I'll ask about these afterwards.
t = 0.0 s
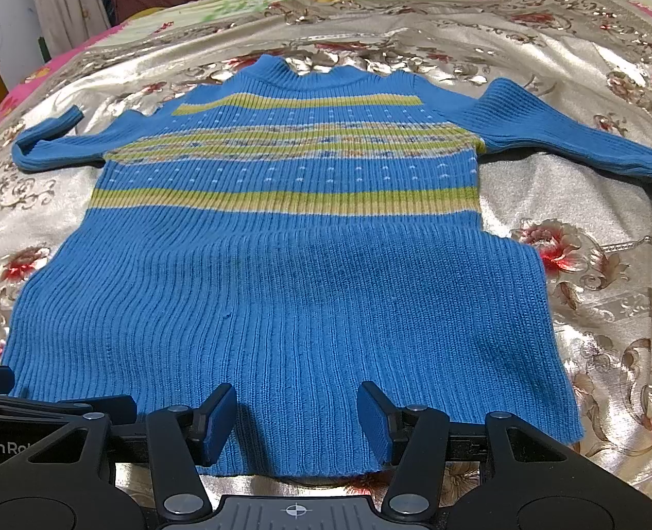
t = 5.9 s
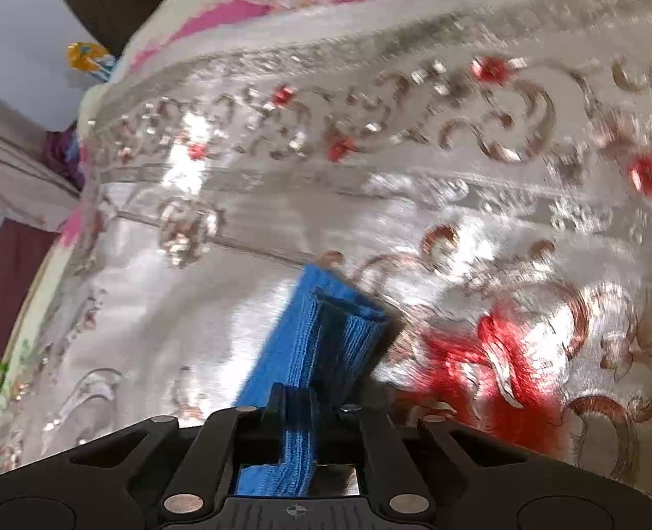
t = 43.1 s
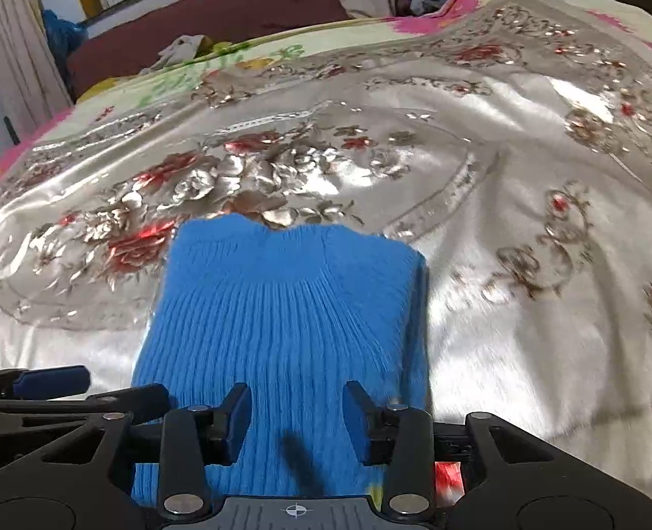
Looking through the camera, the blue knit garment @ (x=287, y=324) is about 22.4cm away.
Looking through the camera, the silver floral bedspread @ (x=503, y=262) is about 27.0cm away.
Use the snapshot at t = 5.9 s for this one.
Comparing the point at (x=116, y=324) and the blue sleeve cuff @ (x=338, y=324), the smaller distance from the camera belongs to the blue sleeve cuff @ (x=338, y=324).
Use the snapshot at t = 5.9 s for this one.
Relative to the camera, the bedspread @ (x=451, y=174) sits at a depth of 16.8cm.
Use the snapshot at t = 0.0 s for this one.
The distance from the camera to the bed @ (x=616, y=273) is 20.3cm.
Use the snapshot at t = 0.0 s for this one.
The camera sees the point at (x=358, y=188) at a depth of 28.5cm.
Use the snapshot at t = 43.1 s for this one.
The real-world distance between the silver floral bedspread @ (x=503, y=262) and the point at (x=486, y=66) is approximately 44.7cm.
